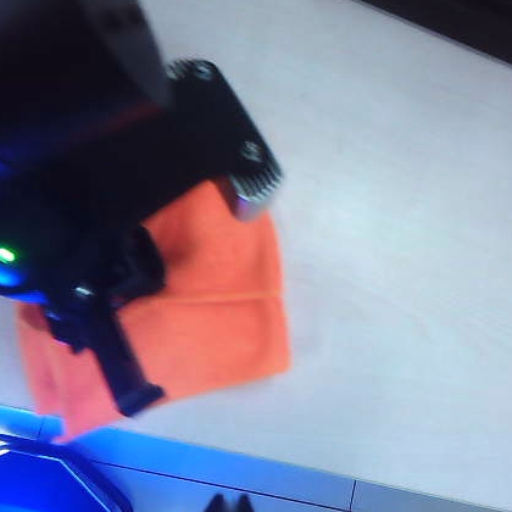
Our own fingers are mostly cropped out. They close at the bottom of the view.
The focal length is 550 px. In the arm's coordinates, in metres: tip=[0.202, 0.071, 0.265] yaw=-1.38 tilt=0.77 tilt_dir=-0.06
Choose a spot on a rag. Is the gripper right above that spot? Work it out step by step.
Rag: pixel (202, 326)
Spot straight below the gripper: (171, 422)
Offset right in the image ≈ 0.015 m
Offset up in the image ≈ 0.056 m
Image right, in the arm's axes = (cos(yaw), sin(yaw)) = (cos(-1.38), sin(-1.38)) = (0.190, -0.982)
Image up, in the arm's axes = (-sin(yaw), cos(yaw)) = (0.982, 0.190)
Move = offset right × image right + offset up × image up = 0.015 × (0.190, -0.982) + 0.056 × (0.982, 0.190) = (0.058, -0.004) m
New position = tip + move = (0.202, 0.071) + (0.058, -0.004) = (0.260, 0.067) m
Distance to move = √(0.058² + (-0.004)²) = 0.058 m
Lined up (within 0.02 m)? 0.058 ≥ 0.02, so no
